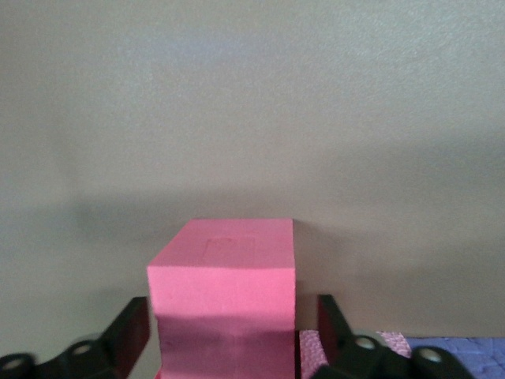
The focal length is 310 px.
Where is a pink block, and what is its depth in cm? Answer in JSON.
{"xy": [222, 280], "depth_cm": 11.8}
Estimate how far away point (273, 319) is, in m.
0.118
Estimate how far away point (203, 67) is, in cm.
16.2
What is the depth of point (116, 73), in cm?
16.8
